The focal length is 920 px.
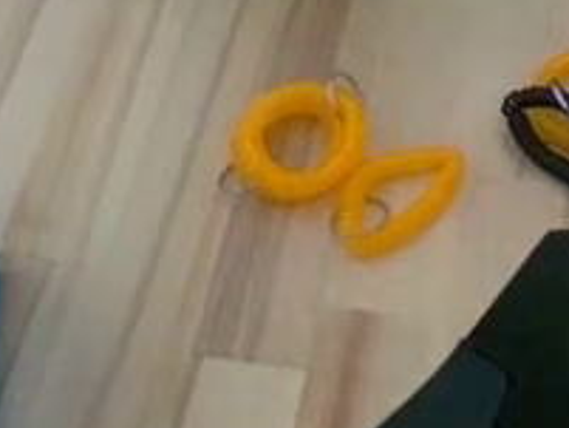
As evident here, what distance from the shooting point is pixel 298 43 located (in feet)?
1.423

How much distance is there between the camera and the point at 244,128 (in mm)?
400

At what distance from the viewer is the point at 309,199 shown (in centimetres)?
39.3

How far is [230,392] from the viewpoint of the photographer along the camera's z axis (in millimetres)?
375

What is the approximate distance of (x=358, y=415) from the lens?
361mm

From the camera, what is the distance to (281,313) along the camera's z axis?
1.256 ft

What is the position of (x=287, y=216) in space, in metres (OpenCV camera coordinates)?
(0.003, 0.001, 0.400)

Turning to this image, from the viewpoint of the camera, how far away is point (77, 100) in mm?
442

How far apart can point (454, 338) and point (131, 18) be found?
0.717 feet

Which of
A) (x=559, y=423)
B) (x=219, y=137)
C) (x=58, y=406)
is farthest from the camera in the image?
(x=219, y=137)

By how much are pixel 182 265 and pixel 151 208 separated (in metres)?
0.030

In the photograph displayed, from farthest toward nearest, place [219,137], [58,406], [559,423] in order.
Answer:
[219,137] > [58,406] > [559,423]

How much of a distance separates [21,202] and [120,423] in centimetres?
10.8

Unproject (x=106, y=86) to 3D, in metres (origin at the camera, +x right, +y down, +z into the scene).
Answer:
(-0.078, -0.059, 0.443)

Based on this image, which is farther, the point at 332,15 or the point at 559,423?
the point at 332,15

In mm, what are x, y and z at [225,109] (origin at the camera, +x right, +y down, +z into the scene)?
(-25, -47, 426)

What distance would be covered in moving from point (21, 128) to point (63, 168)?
0.030 meters

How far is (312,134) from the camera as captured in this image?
0.410 metres

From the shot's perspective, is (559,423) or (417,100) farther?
(417,100)

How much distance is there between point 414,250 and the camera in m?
0.382

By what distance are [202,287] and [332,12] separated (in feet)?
0.468

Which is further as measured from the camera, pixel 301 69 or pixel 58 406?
pixel 301 69
